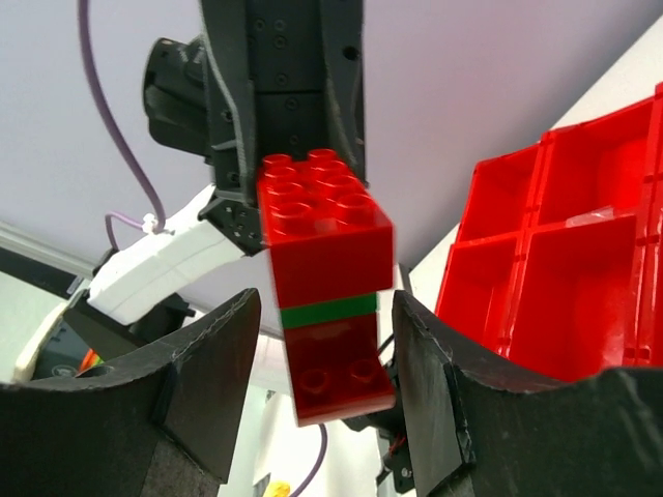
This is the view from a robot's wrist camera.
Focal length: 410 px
Length of the straight line joining the spot at pixel column 461, row 414 and the spot at pixel column 359, row 233 in inches? Leave out the unit.
1.8
Can you see whether the spot at pixel column 191, row 260 or the spot at pixel column 523, row 118 is farther from the camera?
spot at pixel column 523, row 118
What is the Euclidean distance between the spot at pixel column 191, row 260 and the spot at pixel column 327, row 473 in inches? Leave out the unit.
20.8
how far is it the spot at pixel column 424, row 418 to the spot at pixel column 76, row 163
Measure in inches. Leave out the unit.
29.4
Work out how far the spot at pixel column 76, row 163 is from the camera's viewpoint. Measure in inches. Leave out the unit.
25.9
Report the depth value at the spot at pixel column 461, row 414. Measure in inches. Leave out the unit.
2.4
For the spot at pixel column 327, row 473 and the spot at pixel column 424, row 418, whose distance to the camera is larger?
spot at pixel column 327, row 473
